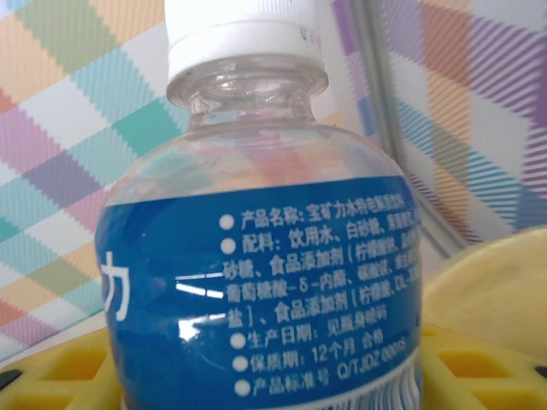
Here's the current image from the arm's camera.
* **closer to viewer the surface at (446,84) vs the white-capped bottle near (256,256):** The white-capped bottle near (256,256)
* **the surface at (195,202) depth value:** 5.7 cm
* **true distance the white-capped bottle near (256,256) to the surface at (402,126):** 64.5 cm
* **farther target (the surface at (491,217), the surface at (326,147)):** The surface at (491,217)
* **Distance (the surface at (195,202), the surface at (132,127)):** 54.4 cm
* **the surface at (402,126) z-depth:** 62.7 cm
